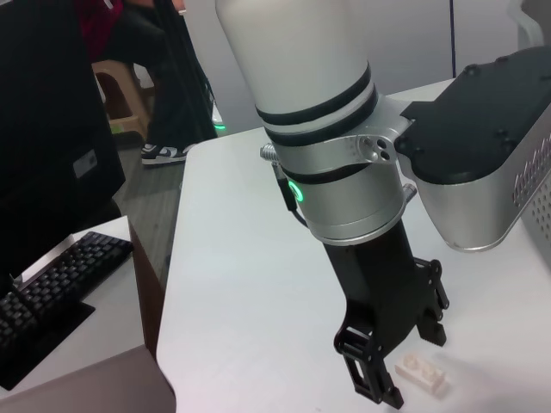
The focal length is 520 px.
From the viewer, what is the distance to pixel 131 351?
2.465ft

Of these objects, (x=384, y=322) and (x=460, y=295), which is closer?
(x=384, y=322)

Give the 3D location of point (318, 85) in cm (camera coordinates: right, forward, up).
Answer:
(1.6, 21.9, 5.2)

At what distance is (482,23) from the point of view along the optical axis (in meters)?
0.80

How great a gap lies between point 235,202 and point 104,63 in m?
1.85

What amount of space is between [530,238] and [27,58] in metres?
0.63

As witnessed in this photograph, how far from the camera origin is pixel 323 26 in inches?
8.17

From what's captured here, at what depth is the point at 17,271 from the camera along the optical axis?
0.77 m

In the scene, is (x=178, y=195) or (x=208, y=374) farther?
(x=178, y=195)

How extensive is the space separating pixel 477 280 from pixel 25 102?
599mm

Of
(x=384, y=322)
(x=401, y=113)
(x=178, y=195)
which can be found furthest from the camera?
(x=178, y=195)

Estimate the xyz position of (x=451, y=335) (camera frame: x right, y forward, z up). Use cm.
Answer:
(13.0, 40.0, -9.6)

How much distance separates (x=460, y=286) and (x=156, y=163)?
1.99 m

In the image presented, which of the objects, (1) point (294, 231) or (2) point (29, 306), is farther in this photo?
(2) point (29, 306)

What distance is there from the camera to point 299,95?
0.22 meters

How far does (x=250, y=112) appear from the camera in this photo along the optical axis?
0.83 m

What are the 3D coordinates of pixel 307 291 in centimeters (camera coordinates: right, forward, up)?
(2.5, 47.2, -7.4)

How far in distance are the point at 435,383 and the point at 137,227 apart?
5.559 ft

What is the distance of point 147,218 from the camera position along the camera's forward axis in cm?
196.6

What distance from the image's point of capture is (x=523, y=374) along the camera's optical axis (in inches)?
14.27

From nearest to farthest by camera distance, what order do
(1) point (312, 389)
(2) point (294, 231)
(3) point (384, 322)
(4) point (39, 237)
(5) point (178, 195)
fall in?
(3) point (384, 322), (1) point (312, 389), (2) point (294, 231), (4) point (39, 237), (5) point (178, 195)

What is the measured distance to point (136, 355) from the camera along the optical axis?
2.495 ft

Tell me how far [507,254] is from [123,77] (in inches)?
82.38
